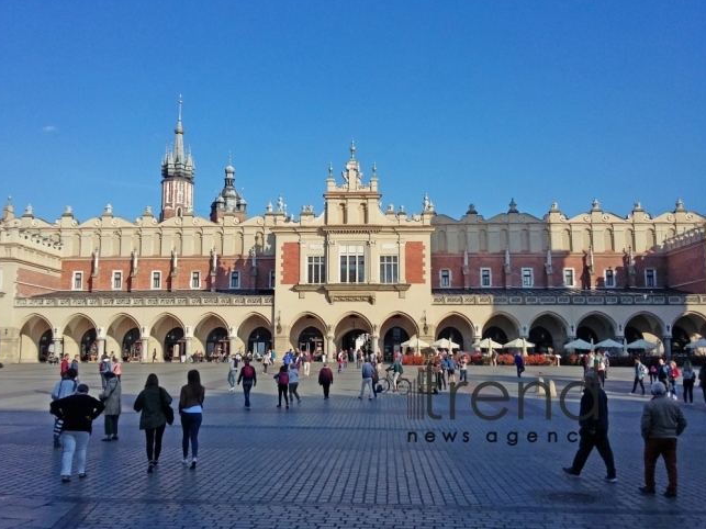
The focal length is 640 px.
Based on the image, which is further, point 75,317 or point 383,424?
point 75,317

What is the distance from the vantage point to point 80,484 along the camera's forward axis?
31.2 ft

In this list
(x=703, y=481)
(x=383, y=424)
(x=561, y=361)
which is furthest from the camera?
(x=561, y=361)

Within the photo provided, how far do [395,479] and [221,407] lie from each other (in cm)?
1104

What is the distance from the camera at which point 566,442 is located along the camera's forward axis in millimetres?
13307

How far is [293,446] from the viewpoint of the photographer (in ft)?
42.5

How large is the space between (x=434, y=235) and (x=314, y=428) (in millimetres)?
42198

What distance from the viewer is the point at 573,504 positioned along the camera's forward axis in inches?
334

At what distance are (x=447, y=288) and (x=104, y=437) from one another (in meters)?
43.2

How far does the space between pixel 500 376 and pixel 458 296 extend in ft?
53.4

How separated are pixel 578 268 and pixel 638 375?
3292 cm

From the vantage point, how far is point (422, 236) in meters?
49.1

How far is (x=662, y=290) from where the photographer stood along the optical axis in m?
53.0

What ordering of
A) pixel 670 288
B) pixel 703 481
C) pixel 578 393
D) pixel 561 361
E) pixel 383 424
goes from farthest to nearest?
pixel 670 288 → pixel 561 361 → pixel 578 393 → pixel 383 424 → pixel 703 481

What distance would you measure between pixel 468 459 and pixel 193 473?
188 inches

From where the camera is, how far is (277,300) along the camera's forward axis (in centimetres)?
4871

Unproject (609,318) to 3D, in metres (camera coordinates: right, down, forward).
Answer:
(18.92, 4.00, 47.38)

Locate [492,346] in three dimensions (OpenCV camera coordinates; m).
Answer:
(9.49, 5.57, 43.77)

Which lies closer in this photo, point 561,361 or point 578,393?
point 578,393

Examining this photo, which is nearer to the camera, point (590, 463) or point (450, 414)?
point (590, 463)

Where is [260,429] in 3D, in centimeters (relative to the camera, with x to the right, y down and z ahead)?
(-218, 391, 1522)

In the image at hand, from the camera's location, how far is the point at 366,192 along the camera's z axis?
49328mm

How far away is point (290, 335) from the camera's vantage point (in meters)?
49.8
